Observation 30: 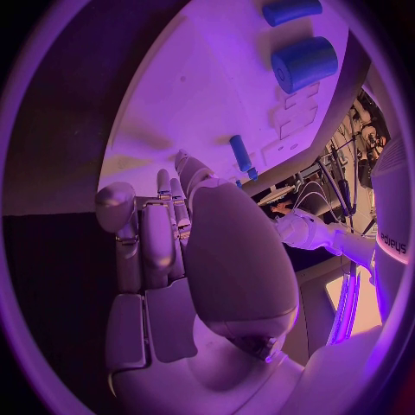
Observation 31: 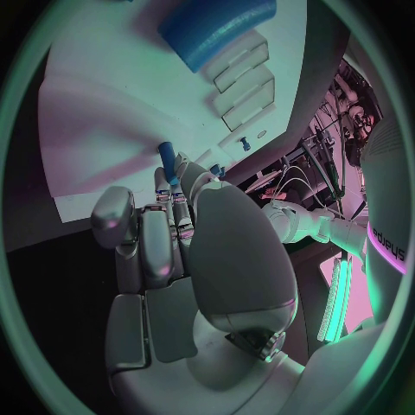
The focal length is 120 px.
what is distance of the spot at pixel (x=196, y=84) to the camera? 81 millimeters.
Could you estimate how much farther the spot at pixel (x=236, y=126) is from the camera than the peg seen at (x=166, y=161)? 20 millimeters.
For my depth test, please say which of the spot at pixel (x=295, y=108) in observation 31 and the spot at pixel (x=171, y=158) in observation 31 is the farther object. The spot at pixel (x=295, y=108) in observation 31.
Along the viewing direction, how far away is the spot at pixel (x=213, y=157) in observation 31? 216 millimeters.
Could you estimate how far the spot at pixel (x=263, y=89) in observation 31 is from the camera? 90 millimeters.
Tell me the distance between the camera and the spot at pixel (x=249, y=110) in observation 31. 115 millimeters.
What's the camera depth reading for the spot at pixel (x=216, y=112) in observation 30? 107 millimeters.
